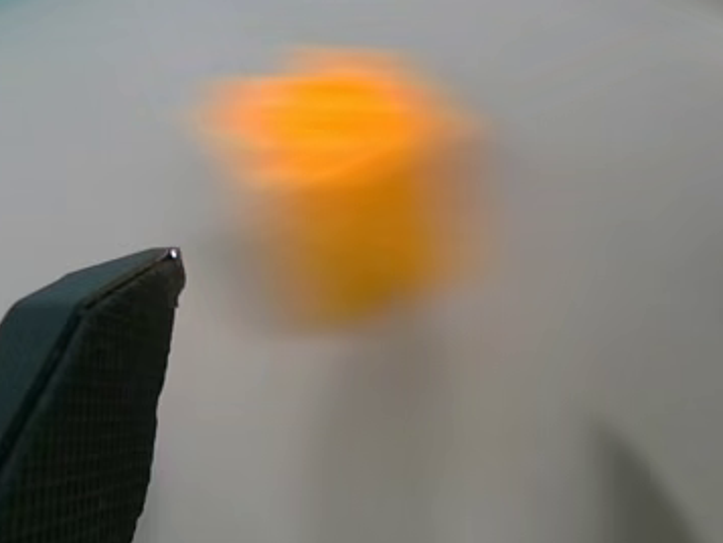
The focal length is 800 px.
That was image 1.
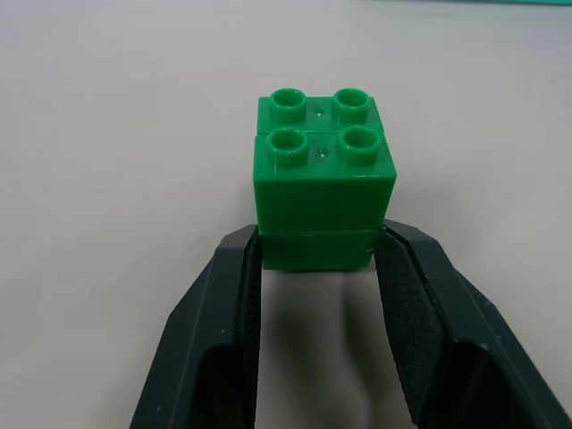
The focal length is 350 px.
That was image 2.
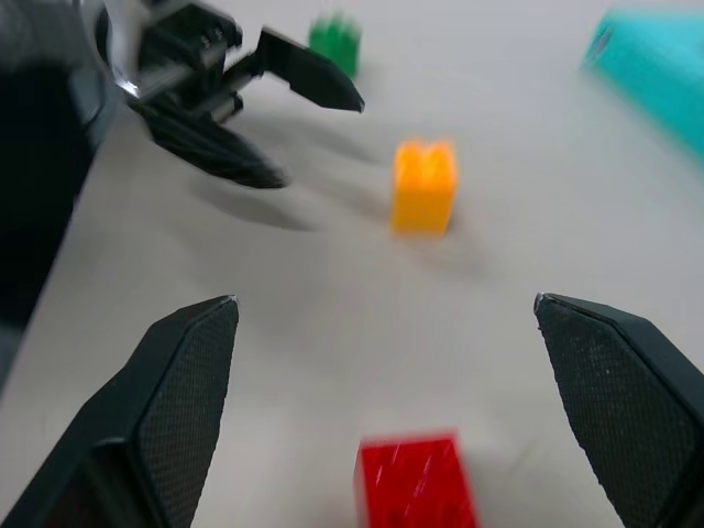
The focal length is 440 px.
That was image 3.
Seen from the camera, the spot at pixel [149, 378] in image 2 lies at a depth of 5.7 cm.
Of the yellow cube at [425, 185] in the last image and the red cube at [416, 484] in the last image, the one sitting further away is the yellow cube.
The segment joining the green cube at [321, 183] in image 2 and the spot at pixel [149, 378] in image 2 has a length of 5.1 cm.
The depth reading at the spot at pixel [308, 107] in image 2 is 9.7 cm.
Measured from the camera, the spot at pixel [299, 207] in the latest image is 24.8 cm away.
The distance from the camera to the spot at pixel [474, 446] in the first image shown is 13.6 cm.
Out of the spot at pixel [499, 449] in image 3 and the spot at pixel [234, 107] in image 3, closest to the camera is the spot at pixel [499, 449] in image 3.
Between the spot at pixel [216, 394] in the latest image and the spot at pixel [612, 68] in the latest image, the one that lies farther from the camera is the spot at pixel [612, 68] in the latest image.
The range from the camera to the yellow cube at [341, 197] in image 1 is 14.4 cm.
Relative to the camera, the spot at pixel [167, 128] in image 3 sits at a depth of 19.8 cm.
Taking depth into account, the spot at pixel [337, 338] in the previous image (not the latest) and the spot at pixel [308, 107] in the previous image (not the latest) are 6.4 cm apart.
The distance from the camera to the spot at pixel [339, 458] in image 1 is 13.7 cm.
